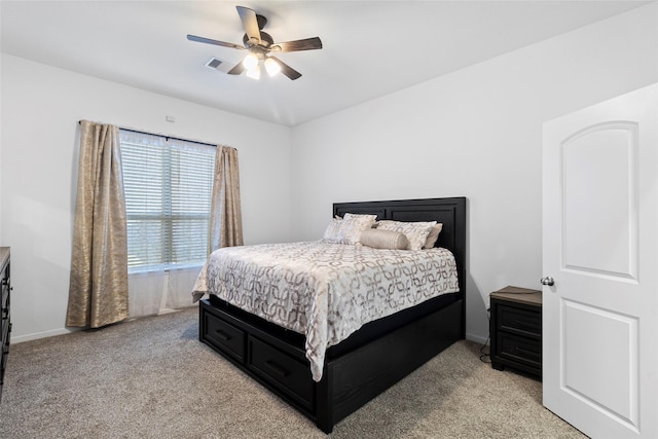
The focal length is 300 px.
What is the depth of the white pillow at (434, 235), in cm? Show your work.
Edges: (440, 222), (426, 249)
True size ≈ 30.2 cm
Size in the image = √((440 − 426)² + (249 − 222)²) = 30 px
Depth = focal length × true size / size in the image = 300 × 30.2 / 30 = 302.0 cm
